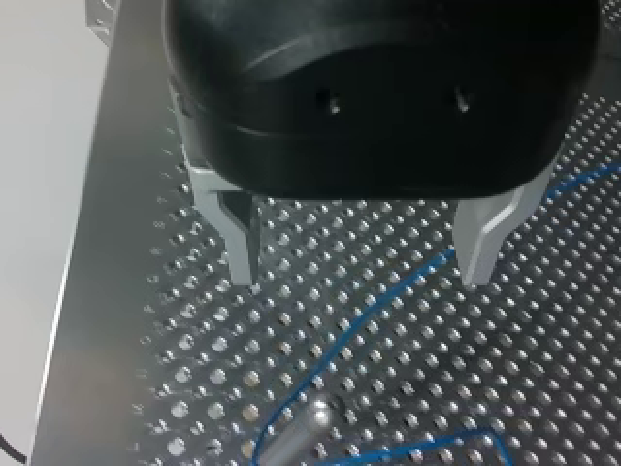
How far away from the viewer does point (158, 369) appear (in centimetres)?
33.8

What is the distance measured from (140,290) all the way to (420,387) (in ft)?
0.61

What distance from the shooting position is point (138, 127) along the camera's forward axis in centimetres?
42.3

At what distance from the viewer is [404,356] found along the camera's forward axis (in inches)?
15.27

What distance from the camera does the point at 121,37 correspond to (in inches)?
18.21

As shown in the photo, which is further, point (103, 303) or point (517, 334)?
point (517, 334)

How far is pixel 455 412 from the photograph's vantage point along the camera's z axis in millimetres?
374

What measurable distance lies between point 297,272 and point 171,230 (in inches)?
3.46

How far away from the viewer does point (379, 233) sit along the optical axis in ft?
1.42

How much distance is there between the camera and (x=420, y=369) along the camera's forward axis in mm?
383

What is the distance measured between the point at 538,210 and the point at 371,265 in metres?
0.17

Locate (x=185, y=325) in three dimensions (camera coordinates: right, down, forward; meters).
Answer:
(-0.076, 0.056, 0.356)

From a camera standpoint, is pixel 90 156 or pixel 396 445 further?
pixel 90 156

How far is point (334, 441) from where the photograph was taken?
1.125ft

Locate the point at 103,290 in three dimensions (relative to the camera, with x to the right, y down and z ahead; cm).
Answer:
(-12.4, 3.4, 35.4)

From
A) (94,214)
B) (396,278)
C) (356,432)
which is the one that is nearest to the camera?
(356,432)

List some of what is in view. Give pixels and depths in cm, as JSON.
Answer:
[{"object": "post", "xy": [297, 432], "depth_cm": 20.9}]

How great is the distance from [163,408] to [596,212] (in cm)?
39.1
